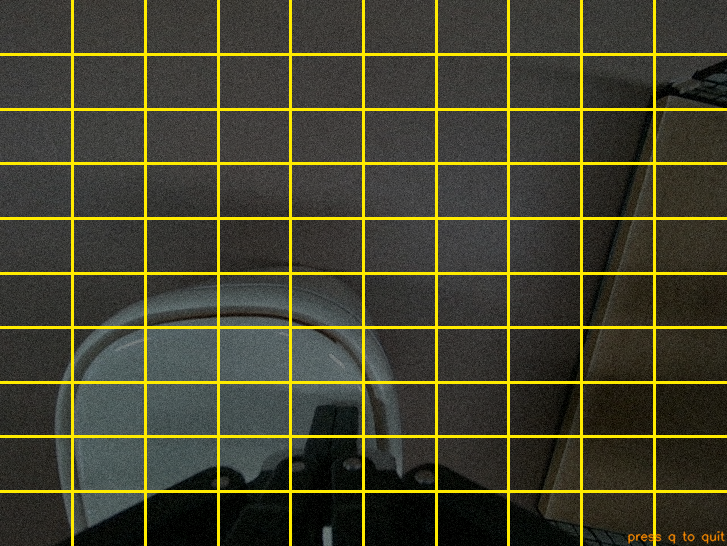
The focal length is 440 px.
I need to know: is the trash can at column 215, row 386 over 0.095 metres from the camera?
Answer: Yes.
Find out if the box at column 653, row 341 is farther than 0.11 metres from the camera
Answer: Yes.
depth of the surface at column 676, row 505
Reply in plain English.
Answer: The surface at column 676, row 505 sits about 0.30 metres away.
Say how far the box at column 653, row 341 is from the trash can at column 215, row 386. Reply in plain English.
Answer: About 0.27 metres, straight-line.
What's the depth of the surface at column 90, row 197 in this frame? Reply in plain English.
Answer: Estimated at 0.28 metres.
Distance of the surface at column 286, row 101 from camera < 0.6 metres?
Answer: Yes.
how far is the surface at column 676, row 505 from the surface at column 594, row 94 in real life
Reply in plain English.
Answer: It comes to 0.28 metres.
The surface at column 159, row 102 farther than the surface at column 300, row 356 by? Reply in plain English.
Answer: It's 0.12 metres farther away.
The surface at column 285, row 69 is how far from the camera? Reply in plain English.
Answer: Somewhere near 0.27 metres.
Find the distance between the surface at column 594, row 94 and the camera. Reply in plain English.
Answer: Around 0.28 metres.
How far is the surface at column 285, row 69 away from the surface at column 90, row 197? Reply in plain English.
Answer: I get 0.15 metres.
